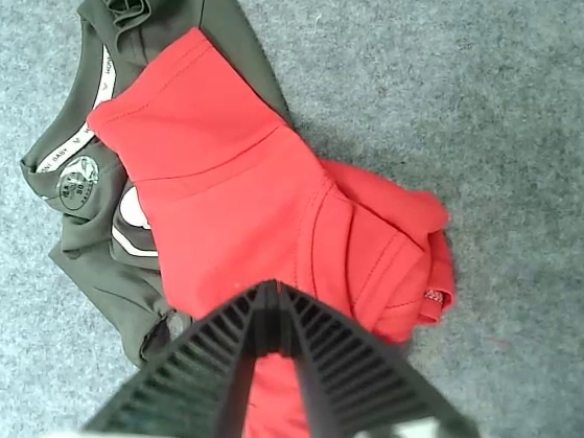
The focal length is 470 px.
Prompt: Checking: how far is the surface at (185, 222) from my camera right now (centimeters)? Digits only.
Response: 26.2

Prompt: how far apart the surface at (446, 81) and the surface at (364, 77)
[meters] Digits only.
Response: 0.050

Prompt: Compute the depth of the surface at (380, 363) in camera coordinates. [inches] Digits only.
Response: 3.7

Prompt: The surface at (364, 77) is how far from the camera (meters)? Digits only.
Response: 0.293

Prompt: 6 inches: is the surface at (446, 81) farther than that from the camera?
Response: Yep

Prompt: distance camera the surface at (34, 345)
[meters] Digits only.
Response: 0.324

